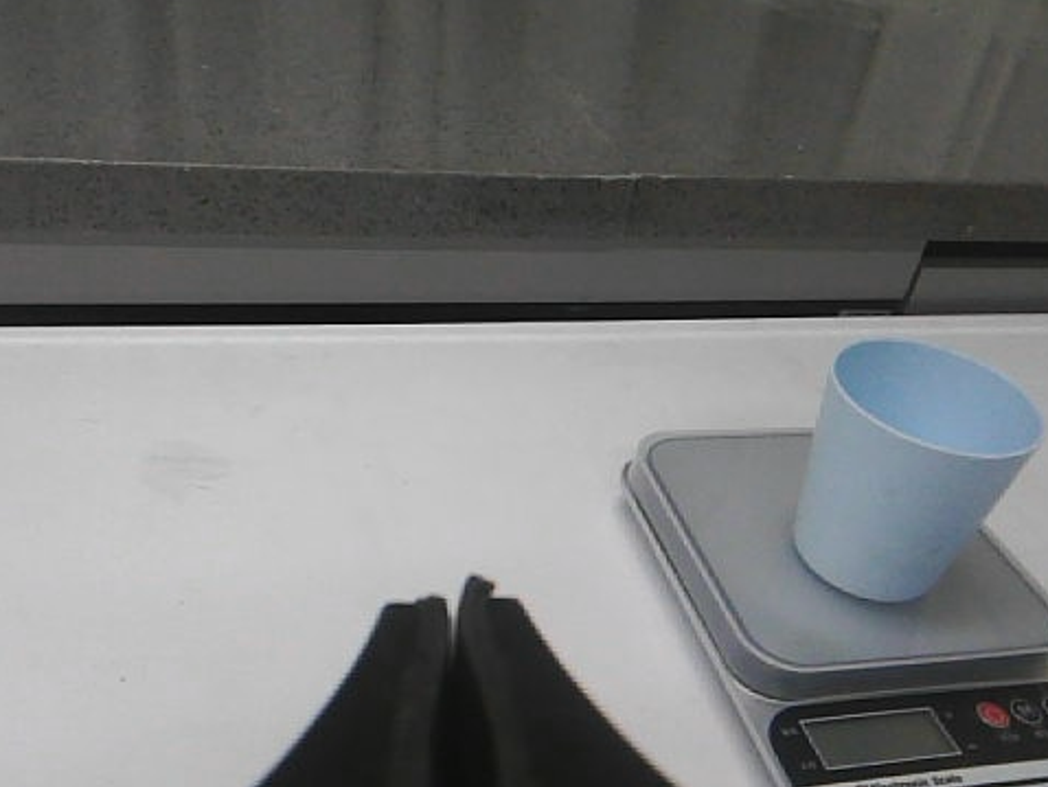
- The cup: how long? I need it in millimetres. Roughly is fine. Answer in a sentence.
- My estimate is 102 millimeters.
